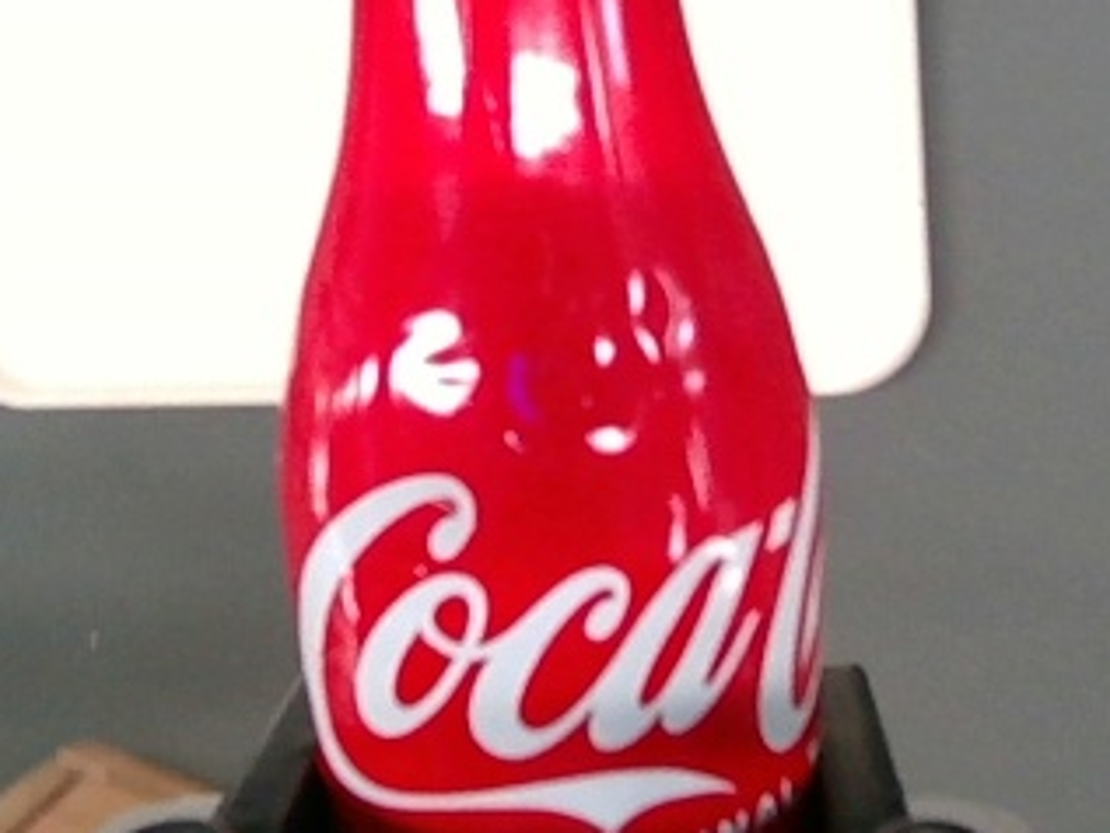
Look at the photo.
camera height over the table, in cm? 45.2 cm
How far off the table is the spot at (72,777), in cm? 1.9 cm
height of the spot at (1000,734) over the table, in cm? 0.0 cm
